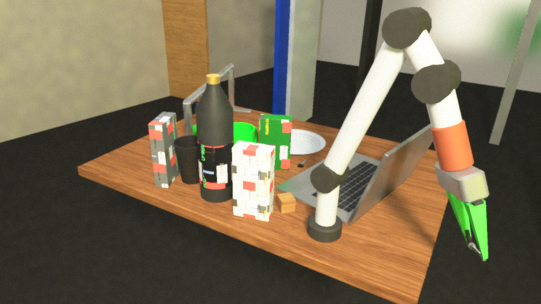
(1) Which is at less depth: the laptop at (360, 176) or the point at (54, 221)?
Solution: The laptop at (360, 176)
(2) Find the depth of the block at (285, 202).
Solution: 92.4 centimeters
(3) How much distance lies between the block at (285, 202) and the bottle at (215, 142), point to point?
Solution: 21.9 centimeters
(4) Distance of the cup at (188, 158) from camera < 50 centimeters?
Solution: No
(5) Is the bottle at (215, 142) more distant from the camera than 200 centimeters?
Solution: No
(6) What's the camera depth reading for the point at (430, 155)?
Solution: 124.5 centimeters
